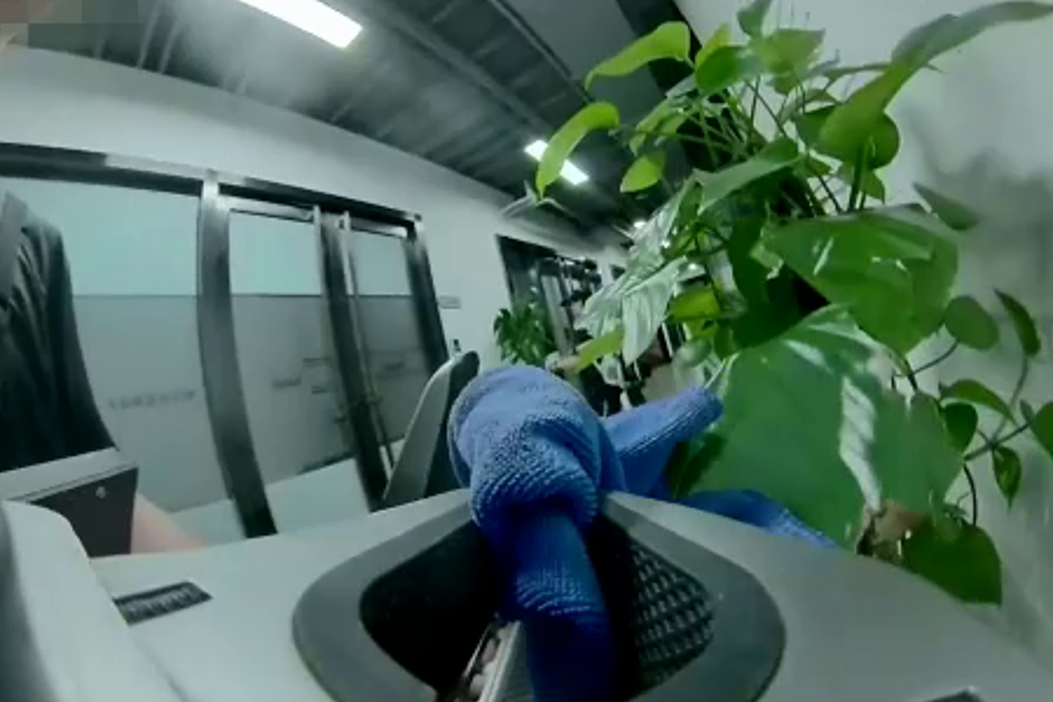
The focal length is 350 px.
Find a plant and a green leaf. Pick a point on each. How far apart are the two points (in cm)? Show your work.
Plant: pixel (782, 193), depth ≈ 40.9 cm
Green leaf: pixel (595, 118), depth ≈ 44.9 cm
Gap across the image ≈ 26.9 cm
Depth gap = 44.9 − 40.9 = 4.0 cm
Distance = √(gap across the image² + depth gap²) = √(26.9² + 4.0²) = 27.2 cm
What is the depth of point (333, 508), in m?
1.964
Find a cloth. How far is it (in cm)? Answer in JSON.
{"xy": [537, 462], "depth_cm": 8.0}
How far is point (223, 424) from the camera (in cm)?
155.9
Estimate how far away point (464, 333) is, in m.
3.469
